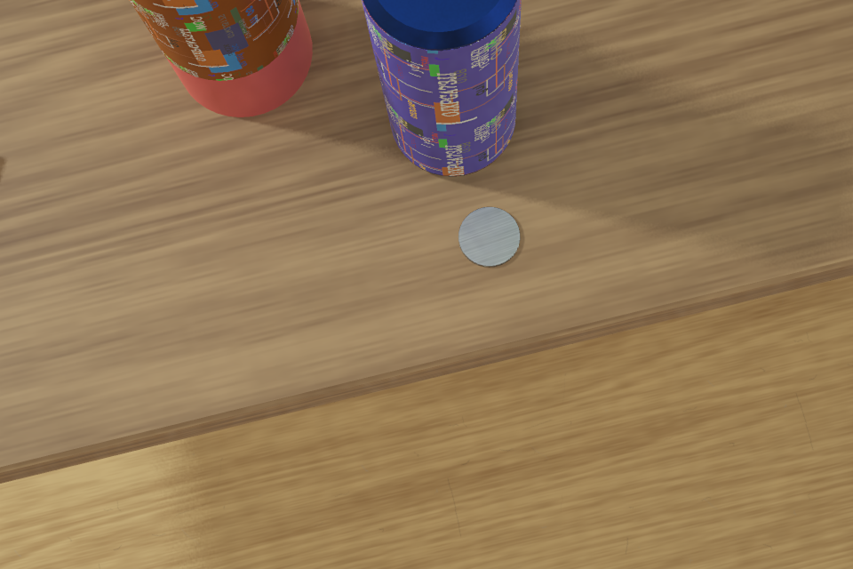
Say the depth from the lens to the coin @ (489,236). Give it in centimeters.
Close to 50.0 cm.
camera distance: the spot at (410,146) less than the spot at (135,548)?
Yes.
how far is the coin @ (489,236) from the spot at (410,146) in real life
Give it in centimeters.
Approximately 5.1 cm.
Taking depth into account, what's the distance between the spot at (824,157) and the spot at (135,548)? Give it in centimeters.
Best guess: 84.4 cm.
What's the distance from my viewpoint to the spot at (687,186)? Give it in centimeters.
The camera is 50.3 cm from the spot at (687,186).
